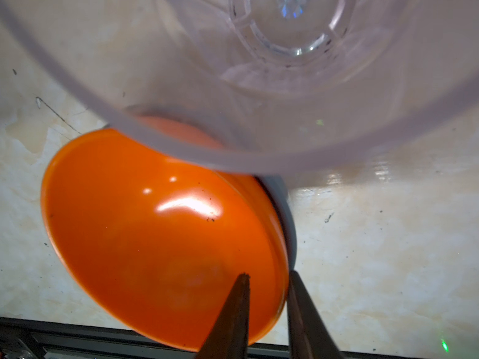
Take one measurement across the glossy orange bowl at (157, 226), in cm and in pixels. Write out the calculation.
True span ≈ 10.7 cm
Edges: (41, 203), (287, 287)
Apparent span = √((287 - 41)² + (287 - 203)²) = 260 px
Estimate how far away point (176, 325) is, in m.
0.117
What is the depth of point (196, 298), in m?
0.125
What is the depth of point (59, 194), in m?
0.089
